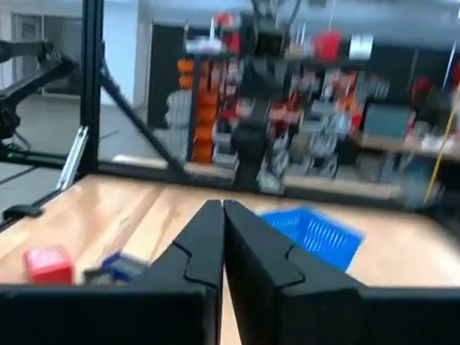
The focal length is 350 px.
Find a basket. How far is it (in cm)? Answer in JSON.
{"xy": [289, 222], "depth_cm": 53.2}
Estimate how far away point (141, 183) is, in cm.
76.0
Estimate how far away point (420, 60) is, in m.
3.219
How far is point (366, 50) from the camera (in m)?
3.292
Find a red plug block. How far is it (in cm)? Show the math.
Position in the image: (47, 260)
Edges: (25, 265), (72, 265)
Apparent size = 72 - 25 = 47 px
Actual size: about 5.1 cm
Depth = focal length * actual size / apparent size = 350 * 5.1 / 47 = 38.0 cm
